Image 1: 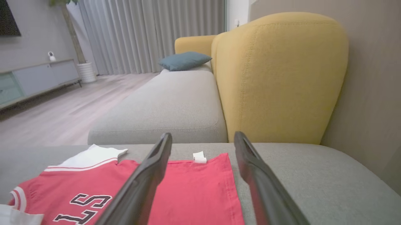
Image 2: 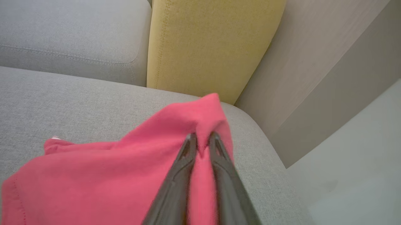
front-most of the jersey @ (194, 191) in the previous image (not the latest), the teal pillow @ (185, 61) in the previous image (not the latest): jersey
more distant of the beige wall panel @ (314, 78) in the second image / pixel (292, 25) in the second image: pixel (292, 25) in the second image
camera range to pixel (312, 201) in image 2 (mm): 543
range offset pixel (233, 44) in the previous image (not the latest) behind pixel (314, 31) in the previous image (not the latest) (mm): 170
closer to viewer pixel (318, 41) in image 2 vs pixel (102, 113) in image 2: pixel (102, 113) in image 2
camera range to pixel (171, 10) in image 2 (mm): 326
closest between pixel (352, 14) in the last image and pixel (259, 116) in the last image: pixel (352, 14) in the last image
